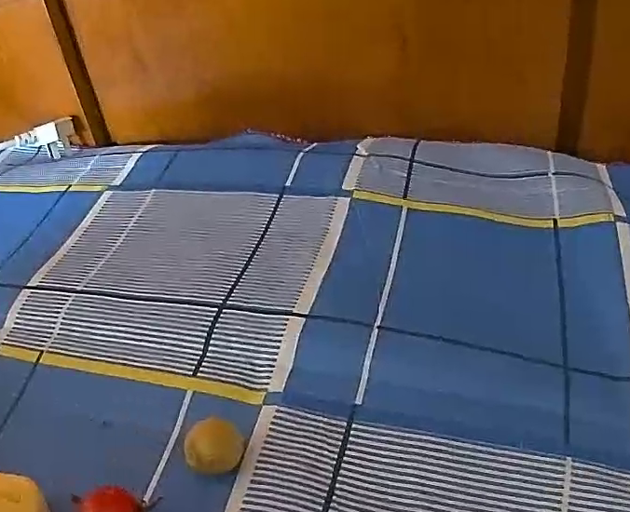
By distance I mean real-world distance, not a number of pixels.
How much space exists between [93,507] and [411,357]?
155 mm

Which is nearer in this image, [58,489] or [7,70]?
[58,489]

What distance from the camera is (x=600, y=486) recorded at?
20.1cm

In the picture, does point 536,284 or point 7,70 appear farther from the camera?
point 7,70

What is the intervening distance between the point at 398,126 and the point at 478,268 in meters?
0.164

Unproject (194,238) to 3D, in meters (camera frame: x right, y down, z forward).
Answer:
(-0.073, -0.012, 0.345)

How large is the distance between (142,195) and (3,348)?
14.9 cm

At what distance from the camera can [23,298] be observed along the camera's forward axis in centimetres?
32.1

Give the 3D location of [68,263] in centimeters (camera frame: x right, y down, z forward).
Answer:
(-15.6, 0.0, 34.3)

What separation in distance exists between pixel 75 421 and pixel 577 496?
23.0 centimetres

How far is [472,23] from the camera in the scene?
1.194 feet

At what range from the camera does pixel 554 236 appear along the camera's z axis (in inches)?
12.57

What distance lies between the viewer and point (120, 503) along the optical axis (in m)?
0.196

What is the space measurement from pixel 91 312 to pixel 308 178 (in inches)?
6.41

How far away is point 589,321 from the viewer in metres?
0.268

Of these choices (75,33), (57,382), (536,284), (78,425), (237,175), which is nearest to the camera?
(78,425)

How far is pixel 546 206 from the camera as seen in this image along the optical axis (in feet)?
1.117

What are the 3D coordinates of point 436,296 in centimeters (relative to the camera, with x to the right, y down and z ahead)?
(6.2, 2.0, 28.9)

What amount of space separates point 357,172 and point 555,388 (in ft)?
0.645

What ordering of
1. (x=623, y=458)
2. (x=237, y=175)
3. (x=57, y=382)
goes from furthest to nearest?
(x=237, y=175), (x=57, y=382), (x=623, y=458)

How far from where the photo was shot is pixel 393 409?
0.240 meters

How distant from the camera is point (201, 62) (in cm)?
42.7

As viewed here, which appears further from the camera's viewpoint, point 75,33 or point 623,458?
point 75,33
